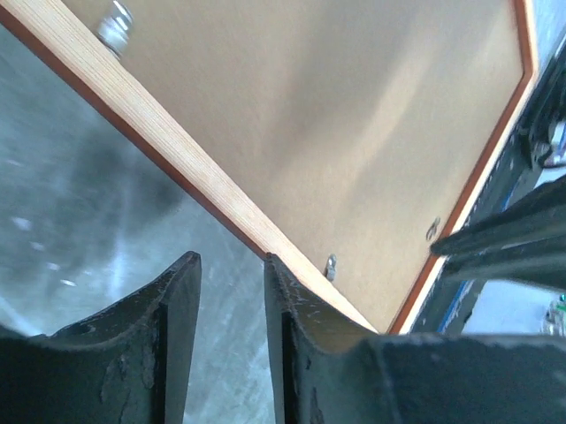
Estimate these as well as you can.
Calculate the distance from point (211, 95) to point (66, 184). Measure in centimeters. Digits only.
7.1

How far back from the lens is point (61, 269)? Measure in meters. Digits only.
0.143

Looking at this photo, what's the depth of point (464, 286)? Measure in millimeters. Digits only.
438

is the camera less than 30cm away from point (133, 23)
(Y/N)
Y.

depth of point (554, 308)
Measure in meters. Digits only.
0.808

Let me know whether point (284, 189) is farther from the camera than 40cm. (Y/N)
N.

